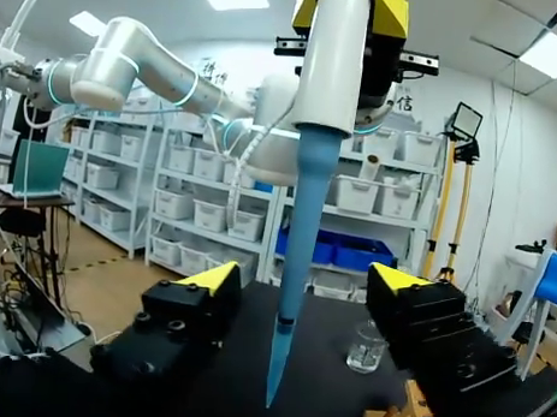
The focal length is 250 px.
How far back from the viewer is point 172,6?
1902 mm

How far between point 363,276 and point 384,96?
80.83 inches

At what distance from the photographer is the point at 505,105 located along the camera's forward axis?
5.797 ft

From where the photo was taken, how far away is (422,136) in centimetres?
158.6

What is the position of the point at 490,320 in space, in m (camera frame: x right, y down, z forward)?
(1.939, 1.174, 1.611)

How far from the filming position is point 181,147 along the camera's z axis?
2.123 m

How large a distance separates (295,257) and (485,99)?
301.0cm

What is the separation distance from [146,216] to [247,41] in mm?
2264

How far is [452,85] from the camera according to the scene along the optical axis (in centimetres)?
193.1

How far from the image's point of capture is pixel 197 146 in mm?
2570

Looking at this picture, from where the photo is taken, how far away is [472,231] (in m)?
1.962

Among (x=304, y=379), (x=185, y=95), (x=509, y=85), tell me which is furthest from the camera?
(x=509, y=85)

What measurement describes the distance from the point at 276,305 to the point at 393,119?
2.161 metres

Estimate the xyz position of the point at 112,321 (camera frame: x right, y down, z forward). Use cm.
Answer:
(-107.5, 75.7, 125.7)

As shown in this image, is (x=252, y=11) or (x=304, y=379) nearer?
(x=304, y=379)

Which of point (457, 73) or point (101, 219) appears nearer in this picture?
point (457, 73)

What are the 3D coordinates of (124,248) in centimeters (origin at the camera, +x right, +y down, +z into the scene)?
(-171.3, 48.8, 243.0)

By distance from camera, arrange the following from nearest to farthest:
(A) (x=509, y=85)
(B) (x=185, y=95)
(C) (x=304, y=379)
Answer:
(C) (x=304, y=379) → (B) (x=185, y=95) → (A) (x=509, y=85)

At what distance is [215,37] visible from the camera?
8.247 ft

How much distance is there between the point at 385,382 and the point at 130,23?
790 millimetres

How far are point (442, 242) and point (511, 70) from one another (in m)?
1.968

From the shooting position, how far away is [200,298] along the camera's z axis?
83mm
